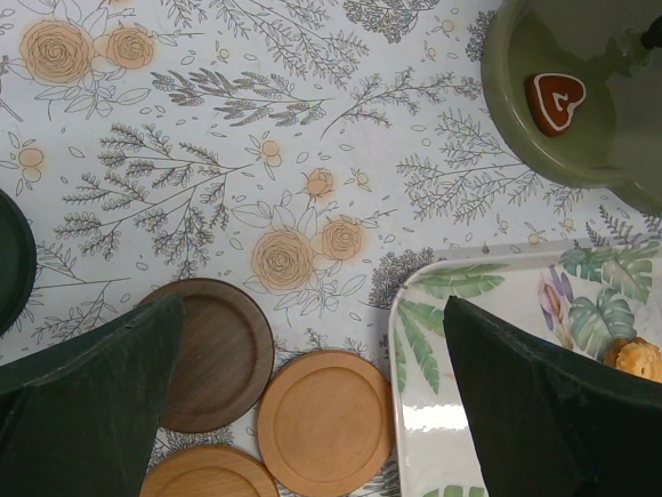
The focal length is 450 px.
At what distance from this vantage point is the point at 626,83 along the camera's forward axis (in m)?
0.361

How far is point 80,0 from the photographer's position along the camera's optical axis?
0.869ft

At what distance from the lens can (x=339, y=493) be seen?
0.890 ft

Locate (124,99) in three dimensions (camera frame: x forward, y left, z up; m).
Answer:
(0.267, 0.125, 0.090)

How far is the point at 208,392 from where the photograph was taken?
10.18 inches

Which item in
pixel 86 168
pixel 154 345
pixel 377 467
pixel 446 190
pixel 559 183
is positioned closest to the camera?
pixel 154 345

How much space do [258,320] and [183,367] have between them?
0.167ft

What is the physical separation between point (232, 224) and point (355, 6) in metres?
0.175

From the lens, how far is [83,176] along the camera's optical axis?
257mm

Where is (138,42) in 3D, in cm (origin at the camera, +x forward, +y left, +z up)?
(27.1, 11.8, 12.7)

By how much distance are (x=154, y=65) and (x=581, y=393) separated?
28.4 centimetres

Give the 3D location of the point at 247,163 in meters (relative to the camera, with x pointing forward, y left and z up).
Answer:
(0.282, 0.053, 0.053)

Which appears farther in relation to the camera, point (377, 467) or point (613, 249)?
point (613, 249)

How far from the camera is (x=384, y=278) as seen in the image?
298mm

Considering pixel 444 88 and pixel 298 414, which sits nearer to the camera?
pixel 298 414

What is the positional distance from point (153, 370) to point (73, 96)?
21.1cm

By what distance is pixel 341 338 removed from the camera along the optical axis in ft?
0.943

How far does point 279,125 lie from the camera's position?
0.950ft

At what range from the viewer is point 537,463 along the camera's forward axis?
0.291ft

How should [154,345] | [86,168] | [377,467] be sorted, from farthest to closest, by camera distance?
[377,467]
[86,168]
[154,345]

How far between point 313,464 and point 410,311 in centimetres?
11.3

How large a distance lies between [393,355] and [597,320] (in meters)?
0.166
